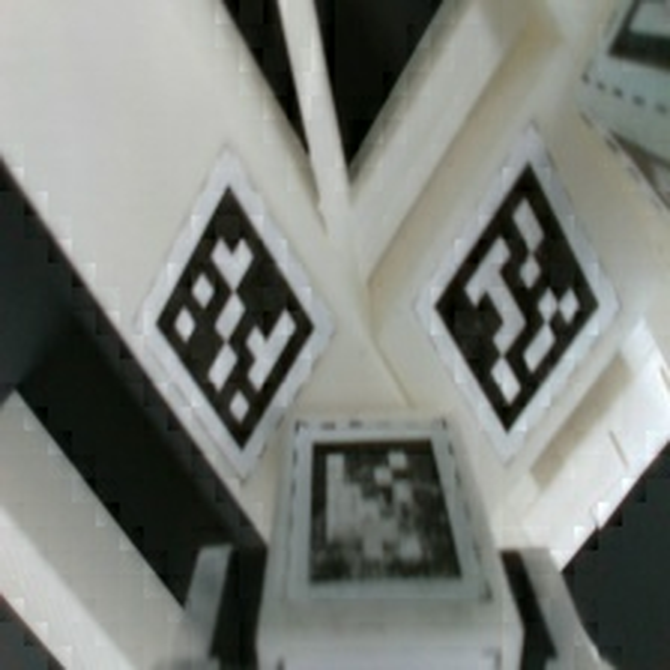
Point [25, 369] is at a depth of 0.193m.
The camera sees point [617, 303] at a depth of 0.079m.
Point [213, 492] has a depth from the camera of 0.204m.
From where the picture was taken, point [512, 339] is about 0.081m away.
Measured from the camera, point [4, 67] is 0.072m away.
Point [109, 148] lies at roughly 0.075m from the camera.
